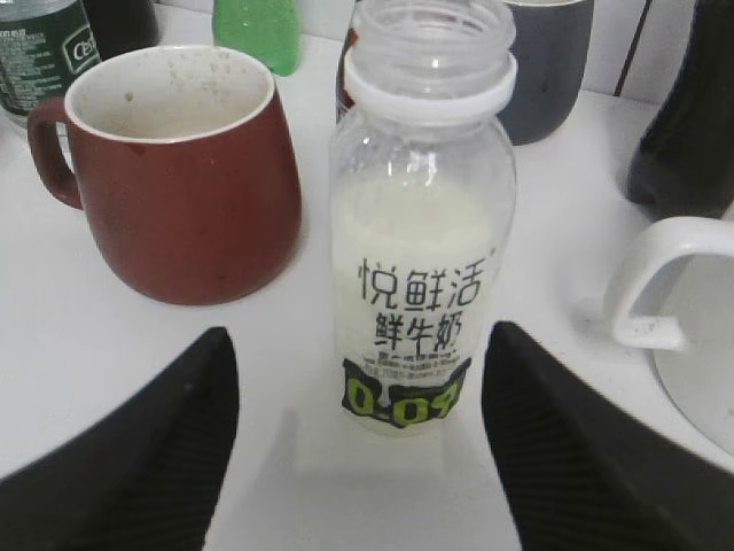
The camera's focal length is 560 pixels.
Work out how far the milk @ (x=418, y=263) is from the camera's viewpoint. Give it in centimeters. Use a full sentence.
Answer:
The picture puts the milk @ (x=418, y=263) at a depth of 14.0 centimetres.
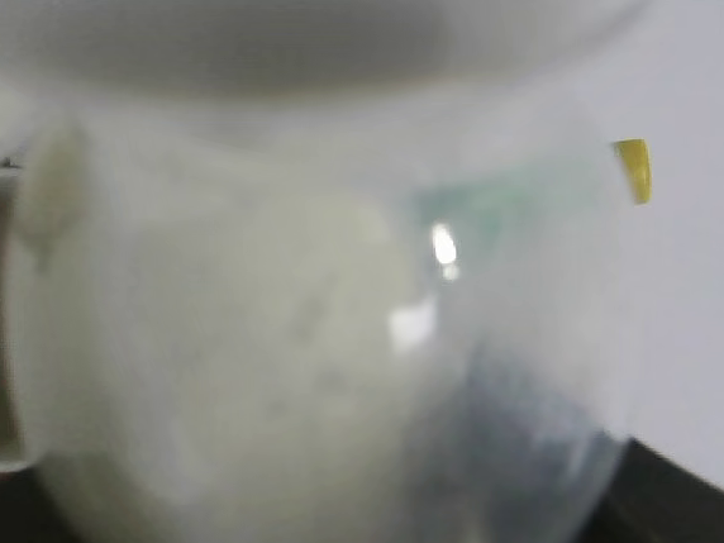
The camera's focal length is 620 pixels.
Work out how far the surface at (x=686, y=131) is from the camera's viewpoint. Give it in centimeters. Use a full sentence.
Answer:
The picture puts the surface at (x=686, y=131) at a depth of 30.2 centimetres.
